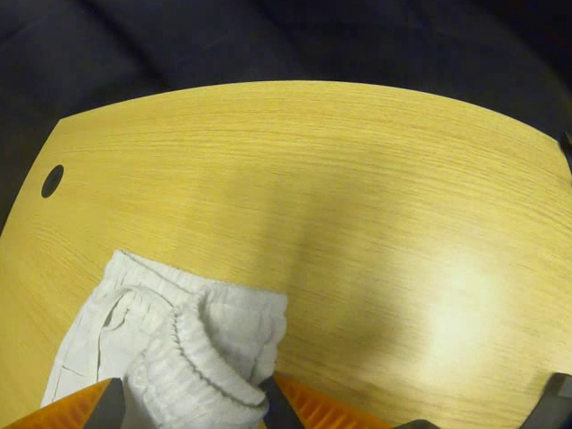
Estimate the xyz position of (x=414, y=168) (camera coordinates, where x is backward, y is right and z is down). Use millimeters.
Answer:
(-167, 83, -34)

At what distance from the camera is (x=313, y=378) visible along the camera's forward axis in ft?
0.421

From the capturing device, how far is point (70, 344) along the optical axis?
169mm

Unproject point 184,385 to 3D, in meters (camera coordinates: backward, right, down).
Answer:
(-0.088, -0.034, 0.074)

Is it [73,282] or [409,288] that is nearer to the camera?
[409,288]

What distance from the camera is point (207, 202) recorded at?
0.202 meters

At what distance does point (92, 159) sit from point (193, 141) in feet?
0.519

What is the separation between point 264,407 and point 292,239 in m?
0.104

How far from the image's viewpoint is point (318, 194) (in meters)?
0.179

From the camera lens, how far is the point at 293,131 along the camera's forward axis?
0.685 feet

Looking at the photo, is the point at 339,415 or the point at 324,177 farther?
the point at 324,177

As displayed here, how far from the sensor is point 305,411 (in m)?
0.087

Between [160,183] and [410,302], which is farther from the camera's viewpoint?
[160,183]

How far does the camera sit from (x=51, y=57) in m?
0.323

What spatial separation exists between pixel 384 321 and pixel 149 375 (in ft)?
0.381

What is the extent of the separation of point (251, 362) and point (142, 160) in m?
0.229

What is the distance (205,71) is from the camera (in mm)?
495
